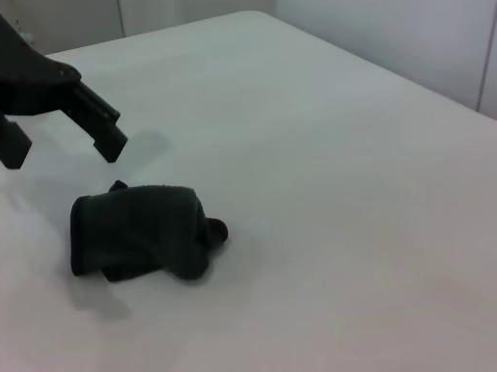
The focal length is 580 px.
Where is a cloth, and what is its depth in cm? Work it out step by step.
Location: (131, 232)
Edge pixels: (70, 231), (227, 231)
Apparent size = 227 - 70 = 157 px
Physical size: about 11.1 cm
Distance = focal length * physical size / apparent size = 580 * 11.1 / 157 = 41.0 cm
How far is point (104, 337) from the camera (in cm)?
35.4
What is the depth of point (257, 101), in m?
0.61
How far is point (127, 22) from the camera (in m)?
1.91
